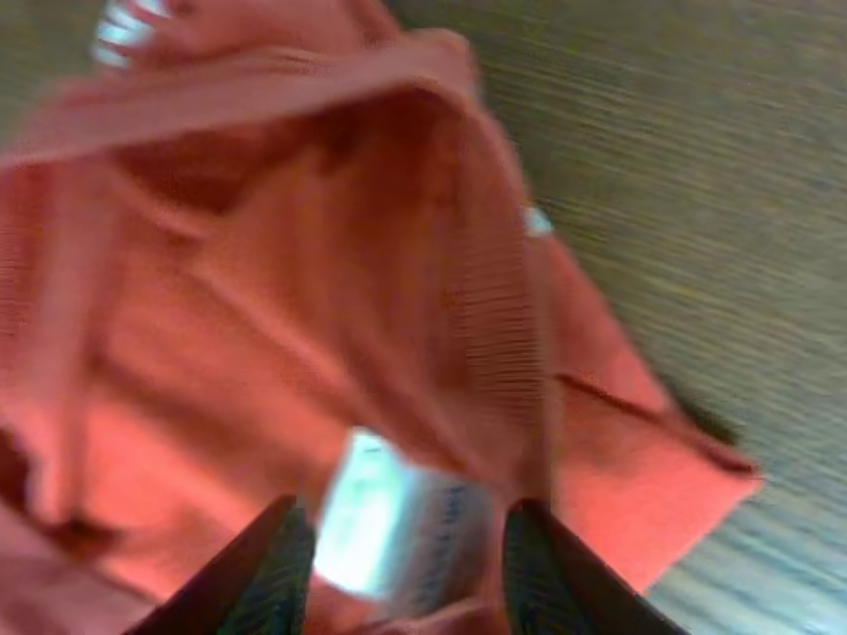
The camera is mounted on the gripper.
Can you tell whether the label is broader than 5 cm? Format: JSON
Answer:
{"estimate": false}
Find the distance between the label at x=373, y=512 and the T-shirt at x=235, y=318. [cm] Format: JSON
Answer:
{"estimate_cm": 5.3}
